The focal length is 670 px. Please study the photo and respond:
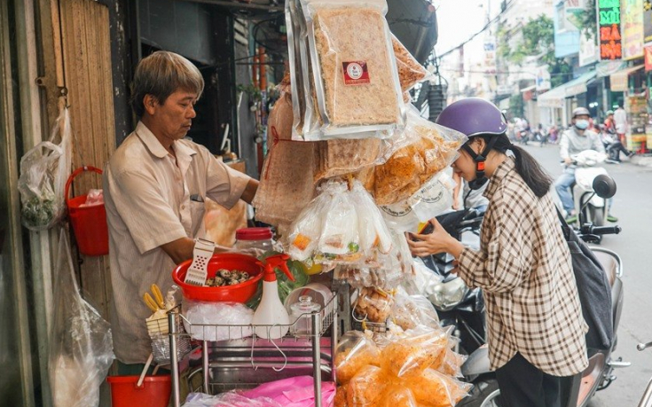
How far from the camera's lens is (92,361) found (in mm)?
2935

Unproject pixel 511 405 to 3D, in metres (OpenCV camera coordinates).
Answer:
(0.80, 0.88, 2.88)

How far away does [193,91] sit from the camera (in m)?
2.71

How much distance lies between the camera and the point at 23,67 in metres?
3.09

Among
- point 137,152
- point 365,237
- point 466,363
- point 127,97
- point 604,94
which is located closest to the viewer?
point 365,237

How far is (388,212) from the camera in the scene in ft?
7.80

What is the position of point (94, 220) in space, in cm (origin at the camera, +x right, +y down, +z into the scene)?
(-109, 8, 314)

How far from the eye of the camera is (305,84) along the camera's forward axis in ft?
6.53

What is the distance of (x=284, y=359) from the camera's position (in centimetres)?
221

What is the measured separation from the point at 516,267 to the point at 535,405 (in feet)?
2.17

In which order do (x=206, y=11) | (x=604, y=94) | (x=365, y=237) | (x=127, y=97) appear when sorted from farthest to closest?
(x=604, y=94) → (x=206, y=11) → (x=127, y=97) → (x=365, y=237)

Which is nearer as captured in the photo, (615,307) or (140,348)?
(140,348)

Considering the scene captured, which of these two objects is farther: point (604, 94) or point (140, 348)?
point (604, 94)

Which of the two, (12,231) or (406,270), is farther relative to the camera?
(12,231)

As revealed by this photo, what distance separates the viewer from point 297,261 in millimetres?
2166

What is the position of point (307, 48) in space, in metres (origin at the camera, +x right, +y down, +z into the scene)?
(-0.06, -0.47, 2.03)

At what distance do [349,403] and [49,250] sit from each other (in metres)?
1.78

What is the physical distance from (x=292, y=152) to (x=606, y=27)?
88.6ft

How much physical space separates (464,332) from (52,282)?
2.41m

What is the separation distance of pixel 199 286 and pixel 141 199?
59 centimetres

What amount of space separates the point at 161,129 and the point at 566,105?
41088 mm

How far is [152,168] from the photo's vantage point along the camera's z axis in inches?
103

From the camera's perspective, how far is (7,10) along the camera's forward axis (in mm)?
3034
